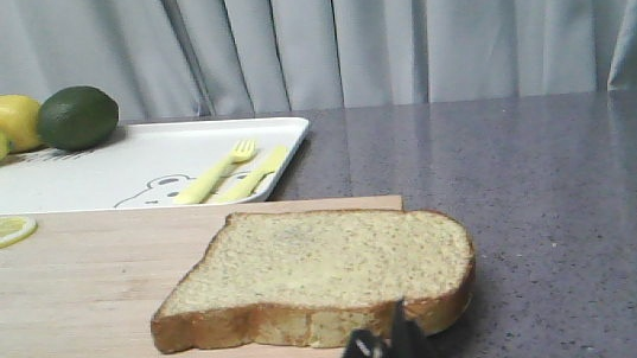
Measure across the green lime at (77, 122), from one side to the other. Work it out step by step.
Physical span ≈ 6.7 cm
Edge pixels: (77, 87), (77, 149)
Apparent span = 149 - 87 = 62 px
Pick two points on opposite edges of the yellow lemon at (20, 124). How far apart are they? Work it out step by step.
Physical span ≈ 6.1 cm
Edge pixels: (19, 94), (21, 150)
Apparent span = √((21 - 19)² + (150 - 94)²) = 56 px
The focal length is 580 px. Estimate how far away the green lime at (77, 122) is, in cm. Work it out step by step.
Distance from the camera = focal length × physical span / apparent span = 580 × 6.7 / 62 = 62.7 cm
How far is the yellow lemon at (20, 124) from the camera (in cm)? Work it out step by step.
Distance from the camera = focal length × physical span / apparent span = 580 × 6.1 / 56 = 63.2 cm
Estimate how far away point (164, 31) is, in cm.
72.5
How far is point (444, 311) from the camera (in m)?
0.255
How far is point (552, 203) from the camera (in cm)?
42.6
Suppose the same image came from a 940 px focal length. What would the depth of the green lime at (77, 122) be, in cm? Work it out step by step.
Distance from the camera = focal length × physical span / apparent span = 940 × 6.7 / 62 = 101.6 cm
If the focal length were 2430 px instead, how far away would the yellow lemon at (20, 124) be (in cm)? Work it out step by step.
Distance from the camera = focal length × physical span / apparent span = 2430 × 6.1 / 56 = 264.7 cm
